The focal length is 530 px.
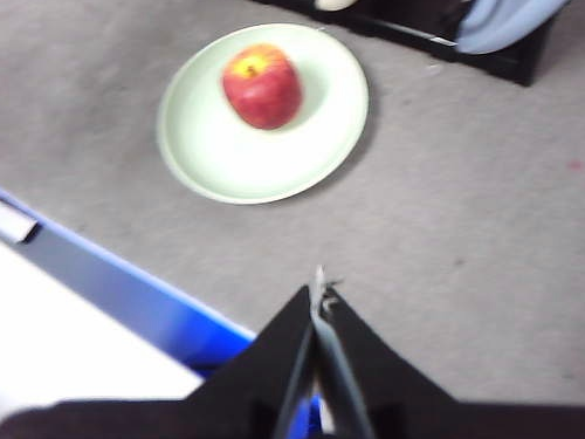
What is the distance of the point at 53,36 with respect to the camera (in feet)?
2.008

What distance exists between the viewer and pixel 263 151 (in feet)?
1.648

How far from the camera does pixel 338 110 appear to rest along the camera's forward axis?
0.499m

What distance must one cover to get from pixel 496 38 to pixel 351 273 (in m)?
0.221

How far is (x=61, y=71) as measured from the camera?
0.590m

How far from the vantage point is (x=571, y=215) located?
0.428 m

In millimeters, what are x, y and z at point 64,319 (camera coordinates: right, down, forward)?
(-198, 86, 477)

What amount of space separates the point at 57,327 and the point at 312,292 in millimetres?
413

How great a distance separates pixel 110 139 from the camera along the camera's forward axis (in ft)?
1.784

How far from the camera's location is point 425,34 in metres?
0.496

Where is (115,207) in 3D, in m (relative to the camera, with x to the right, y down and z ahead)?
(-0.169, -0.011, 0.513)

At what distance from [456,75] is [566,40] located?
10.9 cm

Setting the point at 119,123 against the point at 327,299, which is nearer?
the point at 327,299

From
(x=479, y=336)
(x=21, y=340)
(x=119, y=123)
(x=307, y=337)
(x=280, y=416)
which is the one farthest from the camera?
(x=119, y=123)

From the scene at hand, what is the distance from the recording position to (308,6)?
0.544 m

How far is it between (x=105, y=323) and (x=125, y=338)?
0.081ft

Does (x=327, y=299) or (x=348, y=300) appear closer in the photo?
(x=327, y=299)

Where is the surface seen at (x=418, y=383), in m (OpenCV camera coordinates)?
(0.020, 0.026, 0.086)

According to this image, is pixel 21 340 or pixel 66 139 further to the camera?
pixel 66 139

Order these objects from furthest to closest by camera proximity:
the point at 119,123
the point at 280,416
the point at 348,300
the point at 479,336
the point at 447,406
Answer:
the point at 119,123 → the point at 348,300 → the point at 479,336 → the point at 280,416 → the point at 447,406

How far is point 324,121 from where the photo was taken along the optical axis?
1.646 ft

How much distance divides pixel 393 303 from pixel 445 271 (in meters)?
0.051

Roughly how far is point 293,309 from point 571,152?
41.9 cm
